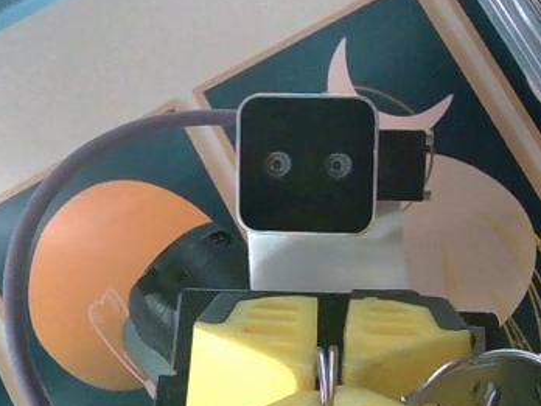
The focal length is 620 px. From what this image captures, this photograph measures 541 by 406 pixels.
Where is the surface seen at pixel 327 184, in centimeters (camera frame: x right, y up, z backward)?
(1.7, 0.6, -18.6)

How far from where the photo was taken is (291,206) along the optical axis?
187 mm

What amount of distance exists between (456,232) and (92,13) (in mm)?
554

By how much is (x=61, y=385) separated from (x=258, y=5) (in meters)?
0.546

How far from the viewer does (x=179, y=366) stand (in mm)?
177

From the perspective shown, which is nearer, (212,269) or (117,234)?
(212,269)

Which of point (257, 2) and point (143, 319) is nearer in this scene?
point (143, 319)

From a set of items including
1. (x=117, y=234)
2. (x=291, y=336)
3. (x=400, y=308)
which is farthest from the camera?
(x=117, y=234)

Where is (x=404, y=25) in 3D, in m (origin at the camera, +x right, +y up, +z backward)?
(0.177, 0.233, -0.792)

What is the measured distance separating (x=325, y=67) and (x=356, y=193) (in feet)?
2.089

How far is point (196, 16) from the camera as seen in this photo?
81.6cm

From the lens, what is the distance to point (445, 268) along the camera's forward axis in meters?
0.755

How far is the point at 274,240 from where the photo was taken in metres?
0.198

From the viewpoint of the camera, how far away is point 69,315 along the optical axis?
2.606ft

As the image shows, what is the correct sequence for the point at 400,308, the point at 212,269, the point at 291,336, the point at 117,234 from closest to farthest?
the point at 291,336 < the point at 400,308 < the point at 212,269 < the point at 117,234

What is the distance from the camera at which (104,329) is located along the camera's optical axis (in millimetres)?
788

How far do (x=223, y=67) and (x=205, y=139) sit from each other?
0.318 ft

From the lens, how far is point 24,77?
828 millimetres

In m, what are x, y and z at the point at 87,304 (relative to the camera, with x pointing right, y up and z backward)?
(-0.229, -0.127, -0.793)

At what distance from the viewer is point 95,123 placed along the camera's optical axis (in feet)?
2.672

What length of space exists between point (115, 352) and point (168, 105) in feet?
1.051

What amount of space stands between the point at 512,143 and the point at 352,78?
0.222 metres

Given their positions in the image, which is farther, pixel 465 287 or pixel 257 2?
pixel 257 2
